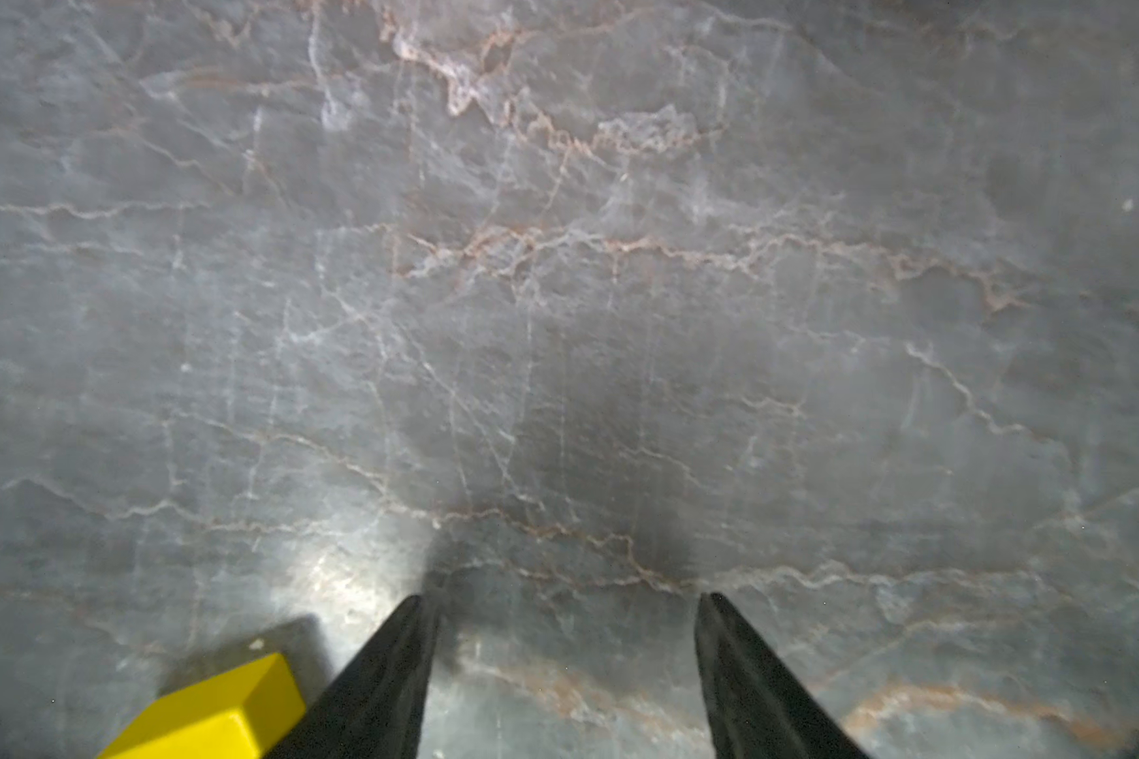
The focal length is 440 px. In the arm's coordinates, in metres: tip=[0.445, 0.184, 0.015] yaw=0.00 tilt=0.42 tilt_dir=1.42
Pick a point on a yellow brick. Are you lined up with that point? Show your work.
Yellow brick: pixel (223, 714)
Going straight down, the gripper lands at: (566, 604)
Gap right in the picture ~ -0.066 m
Gap up in the picture ~ -0.011 m
Picture right, in the arm's axes = (cos(yaw), sin(yaw)) = (cos(0.00), sin(0.00)) = (1.000, 0.000)
Picture up, in the arm's axes = (-sin(yaw), cos(yaw)) = (0.000, 1.000)
Move = gap right * picture right + gap up * picture up = -0.066 * (1.000, 0.000) + (-0.011) * (0.000, 1.000) = (-0.066, -0.011) m
Goal = tip + move = (0.445, 0.184) + (-0.066, -0.011) = (0.379, 0.173) m
Distance to move = sqrt((-0.066)**2 + (-0.011)**2) = 0.067 m
Lined up (within 0.02 m)? 0.067 >= 0.02, so no
